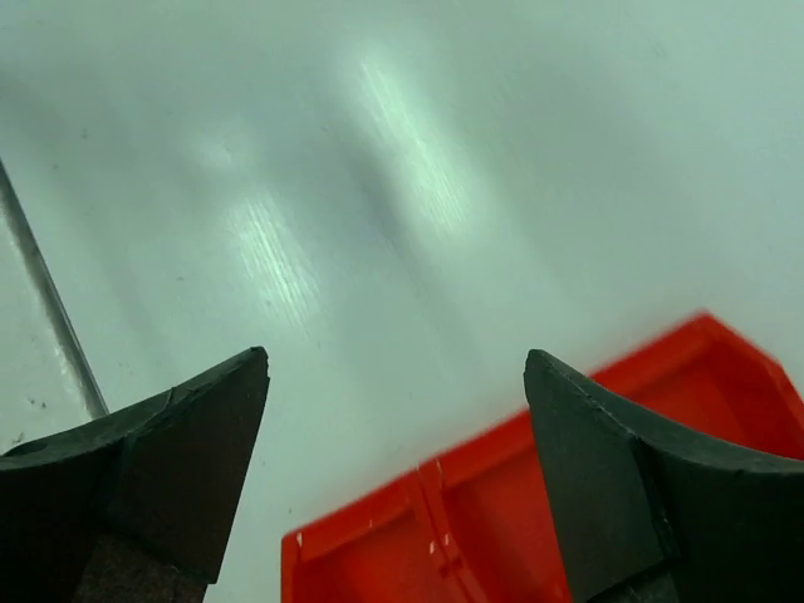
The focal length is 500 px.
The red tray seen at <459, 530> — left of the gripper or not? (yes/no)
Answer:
No.
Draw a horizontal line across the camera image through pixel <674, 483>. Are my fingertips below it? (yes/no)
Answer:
No.
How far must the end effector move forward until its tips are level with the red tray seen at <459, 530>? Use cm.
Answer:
Looking down the gripper's axis, the fingertips are behind the red tray seen at <459, 530> by 1.3 cm.
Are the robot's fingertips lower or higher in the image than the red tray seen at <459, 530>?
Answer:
In the image, the robot's fingertips appear higher than the red tray seen at <459, 530>.
